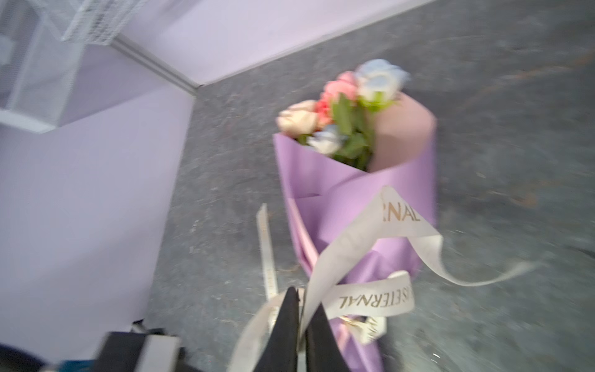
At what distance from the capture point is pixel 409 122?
29.7cm

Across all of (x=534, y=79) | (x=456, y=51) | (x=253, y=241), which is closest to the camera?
(x=534, y=79)

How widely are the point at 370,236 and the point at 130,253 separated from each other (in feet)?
2.474

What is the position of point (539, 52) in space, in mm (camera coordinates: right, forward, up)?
(297, 259, 148)

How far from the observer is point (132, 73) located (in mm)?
613

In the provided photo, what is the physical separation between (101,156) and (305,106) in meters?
0.581

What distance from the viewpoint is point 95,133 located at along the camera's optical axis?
0.549 m

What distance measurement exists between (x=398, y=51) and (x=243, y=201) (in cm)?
41.1

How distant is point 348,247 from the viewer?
0.094 metres

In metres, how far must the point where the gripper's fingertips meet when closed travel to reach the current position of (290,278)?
0.305

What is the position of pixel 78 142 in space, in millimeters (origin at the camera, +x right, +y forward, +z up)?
(-562, 526, 88)

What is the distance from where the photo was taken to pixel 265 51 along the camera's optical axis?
541 mm

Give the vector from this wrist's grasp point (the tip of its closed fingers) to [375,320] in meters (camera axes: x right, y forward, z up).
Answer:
(0.094, 0.167, -0.115)

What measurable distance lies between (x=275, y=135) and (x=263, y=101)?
0.215m

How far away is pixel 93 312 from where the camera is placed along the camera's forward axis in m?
0.544

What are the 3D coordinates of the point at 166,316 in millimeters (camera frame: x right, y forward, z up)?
(-352, 546, -337)

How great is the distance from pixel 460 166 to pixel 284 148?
24.6cm

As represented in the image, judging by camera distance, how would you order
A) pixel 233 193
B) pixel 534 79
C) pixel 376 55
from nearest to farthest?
pixel 534 79, pixel 376 55, pixel 233 193

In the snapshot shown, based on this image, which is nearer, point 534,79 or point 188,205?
point 534,79

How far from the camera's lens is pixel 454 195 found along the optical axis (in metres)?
0.274

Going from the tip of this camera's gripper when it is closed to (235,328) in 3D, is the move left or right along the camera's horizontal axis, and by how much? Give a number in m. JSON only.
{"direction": "left", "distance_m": 0.129}

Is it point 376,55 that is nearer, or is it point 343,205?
point 343,205

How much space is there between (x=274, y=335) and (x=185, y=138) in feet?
2.477

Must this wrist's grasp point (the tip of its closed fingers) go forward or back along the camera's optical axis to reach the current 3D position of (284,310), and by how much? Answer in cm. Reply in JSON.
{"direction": "back", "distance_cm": 1.8}

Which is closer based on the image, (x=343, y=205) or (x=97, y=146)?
(x=343, y=205)

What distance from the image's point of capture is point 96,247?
0.548m

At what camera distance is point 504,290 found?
23.2 cm
